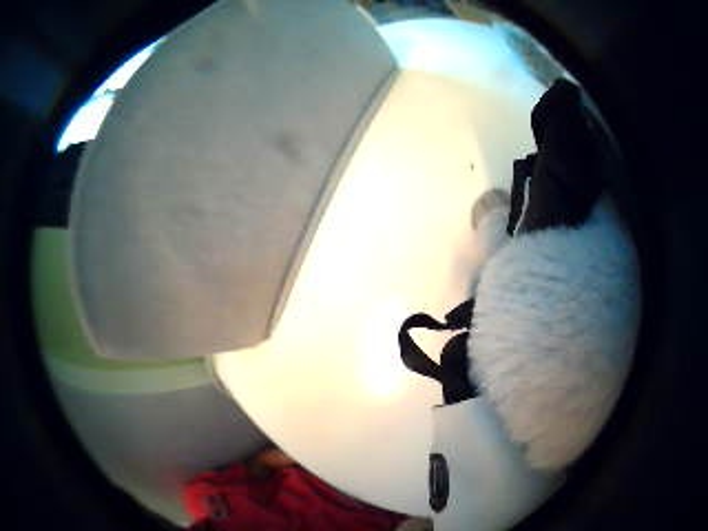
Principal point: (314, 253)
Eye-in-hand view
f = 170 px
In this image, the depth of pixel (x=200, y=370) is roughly 32 cm.
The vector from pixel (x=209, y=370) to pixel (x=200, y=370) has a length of 3 cm.
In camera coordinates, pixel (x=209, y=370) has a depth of 33 cm.
